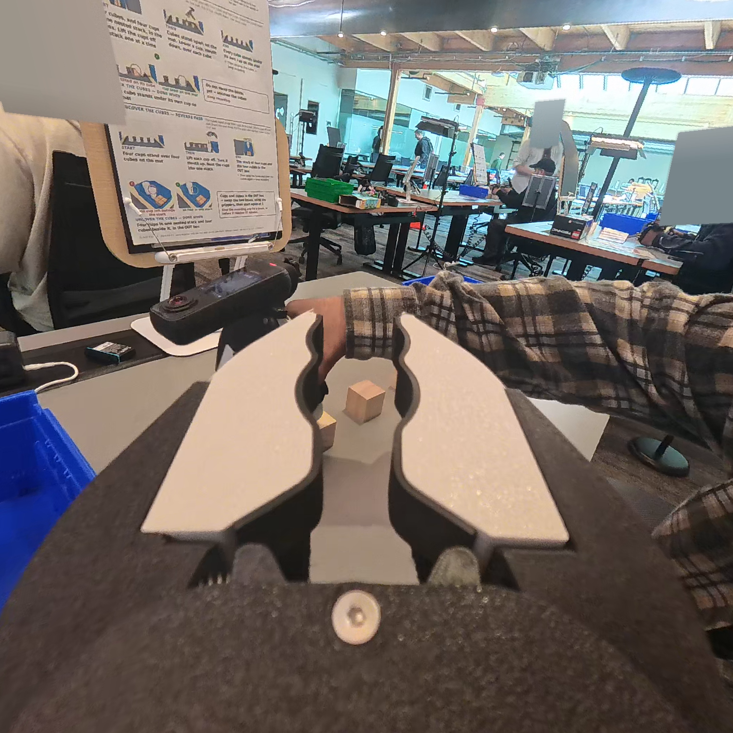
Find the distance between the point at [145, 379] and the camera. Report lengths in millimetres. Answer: 562 mm.
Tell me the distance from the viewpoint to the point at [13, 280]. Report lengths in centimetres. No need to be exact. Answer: 106 cm.
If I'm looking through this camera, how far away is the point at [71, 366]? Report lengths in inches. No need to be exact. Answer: 22 in.
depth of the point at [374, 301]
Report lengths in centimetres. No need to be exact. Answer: 36 cm.
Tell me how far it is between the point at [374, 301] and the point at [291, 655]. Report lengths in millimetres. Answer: 329 mm.
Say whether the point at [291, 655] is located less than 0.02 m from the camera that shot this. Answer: No.
